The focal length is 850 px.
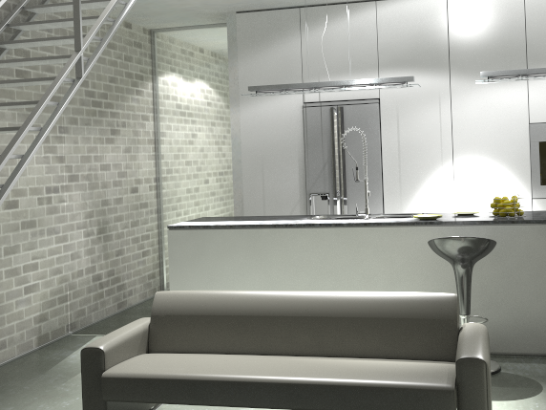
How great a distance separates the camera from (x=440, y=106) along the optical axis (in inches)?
320

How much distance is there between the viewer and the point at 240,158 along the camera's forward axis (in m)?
8.64

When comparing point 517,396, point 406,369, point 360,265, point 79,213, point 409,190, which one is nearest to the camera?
point 406,369

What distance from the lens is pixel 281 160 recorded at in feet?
28.0

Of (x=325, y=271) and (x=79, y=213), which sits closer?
(x=325, y=271)

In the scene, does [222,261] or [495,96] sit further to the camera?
[495,96]

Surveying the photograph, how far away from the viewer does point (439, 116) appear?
813 cm

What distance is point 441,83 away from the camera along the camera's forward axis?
8.11 meters

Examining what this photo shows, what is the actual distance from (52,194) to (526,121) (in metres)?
4.38

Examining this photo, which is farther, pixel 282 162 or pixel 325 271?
pixel 282 162

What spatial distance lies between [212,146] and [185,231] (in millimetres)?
2712

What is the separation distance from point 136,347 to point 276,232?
2.00 meters

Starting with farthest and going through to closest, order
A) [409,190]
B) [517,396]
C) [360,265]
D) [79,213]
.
1. [409,190]
2. [79,213]
3. [360,265]
4. [517,396]

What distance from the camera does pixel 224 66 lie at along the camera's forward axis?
9.29 m

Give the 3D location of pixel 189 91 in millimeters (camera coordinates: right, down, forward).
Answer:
(-936, -1273, 9407)

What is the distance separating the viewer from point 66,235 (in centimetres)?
747

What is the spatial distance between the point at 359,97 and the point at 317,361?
4241mm

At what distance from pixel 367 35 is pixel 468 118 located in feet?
4.10

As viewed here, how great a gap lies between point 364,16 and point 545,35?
1694mm

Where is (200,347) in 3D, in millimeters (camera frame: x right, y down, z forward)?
(-421, 827, 4973)

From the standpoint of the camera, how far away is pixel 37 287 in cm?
698

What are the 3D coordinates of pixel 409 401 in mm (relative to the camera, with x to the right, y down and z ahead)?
(636, 919, 4052)

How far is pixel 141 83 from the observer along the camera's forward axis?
919cm
